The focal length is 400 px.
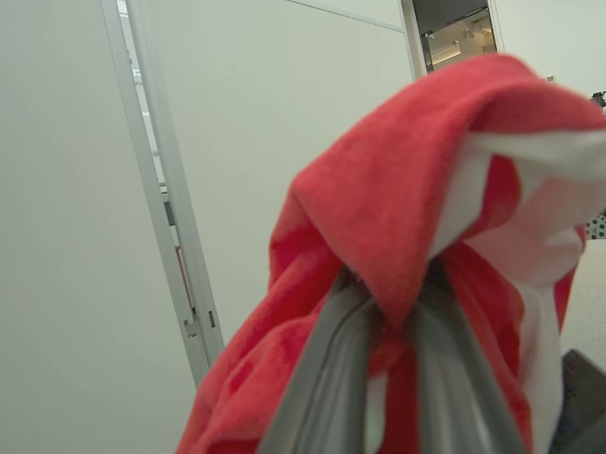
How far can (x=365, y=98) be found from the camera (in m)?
1.276

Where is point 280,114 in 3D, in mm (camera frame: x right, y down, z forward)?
(-53, -296, 1061)

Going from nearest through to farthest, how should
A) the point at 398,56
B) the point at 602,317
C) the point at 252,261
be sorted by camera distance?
the point at 602,317, the point at 252,261, the point at 398,56

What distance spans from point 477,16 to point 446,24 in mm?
351

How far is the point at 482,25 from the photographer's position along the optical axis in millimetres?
3838

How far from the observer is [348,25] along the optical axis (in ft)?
4.107

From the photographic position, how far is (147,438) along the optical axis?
81.1cm

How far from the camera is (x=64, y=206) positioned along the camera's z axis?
0.759 metres

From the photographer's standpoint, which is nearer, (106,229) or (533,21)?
(106,229)

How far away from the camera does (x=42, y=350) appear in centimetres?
72.1

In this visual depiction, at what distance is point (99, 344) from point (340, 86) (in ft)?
2.953

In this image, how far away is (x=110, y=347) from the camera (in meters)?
0.785

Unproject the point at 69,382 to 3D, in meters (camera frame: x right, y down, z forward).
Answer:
(-0.378, 0.255, 0.741)

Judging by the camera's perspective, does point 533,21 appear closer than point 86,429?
No

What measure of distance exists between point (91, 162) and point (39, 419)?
42.9 cm

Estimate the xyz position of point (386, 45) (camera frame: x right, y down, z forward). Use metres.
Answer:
(0.300, -0.656, 1.382)

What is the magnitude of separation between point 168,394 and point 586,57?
4.067m

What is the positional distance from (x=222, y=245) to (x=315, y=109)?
47.4cm

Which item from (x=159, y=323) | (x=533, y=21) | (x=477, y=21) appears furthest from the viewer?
(x=477, y=21)

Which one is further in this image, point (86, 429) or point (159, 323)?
point (159, 323)

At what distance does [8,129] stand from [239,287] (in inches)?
19.74

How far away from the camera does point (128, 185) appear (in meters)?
0.828

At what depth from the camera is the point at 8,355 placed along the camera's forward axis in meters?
0.693
